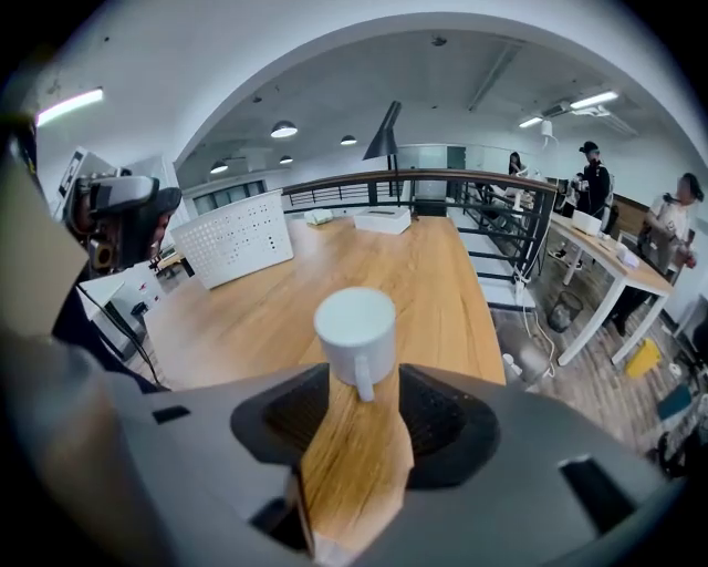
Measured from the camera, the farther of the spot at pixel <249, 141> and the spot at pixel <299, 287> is the spot at pixel <249, 141>.
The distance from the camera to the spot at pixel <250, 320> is 29.8 centimetres.
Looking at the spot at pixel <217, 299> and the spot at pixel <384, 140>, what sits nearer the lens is the spot at pixel <217, 299>.
